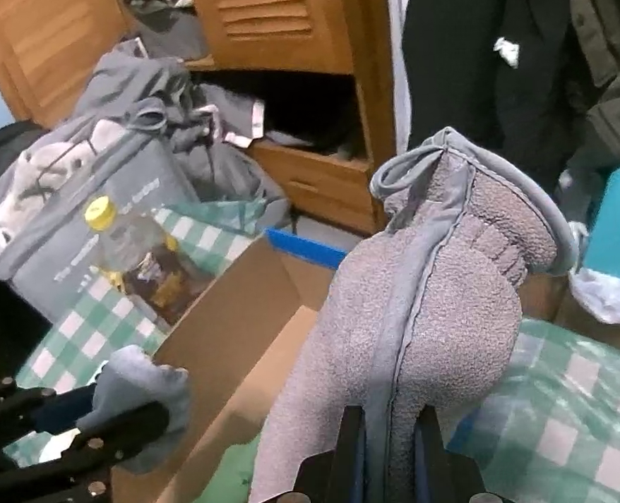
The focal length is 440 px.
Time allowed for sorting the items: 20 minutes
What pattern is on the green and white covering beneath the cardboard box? Checked (gingham)
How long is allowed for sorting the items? 20 minutes
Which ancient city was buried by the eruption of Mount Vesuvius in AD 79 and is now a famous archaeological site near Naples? The ancient city was Pompeii.
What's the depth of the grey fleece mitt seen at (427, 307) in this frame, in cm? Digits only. 12.0
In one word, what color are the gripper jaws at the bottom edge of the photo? Black
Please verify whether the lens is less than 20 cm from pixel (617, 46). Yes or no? no
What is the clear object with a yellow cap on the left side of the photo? A plastic bottle
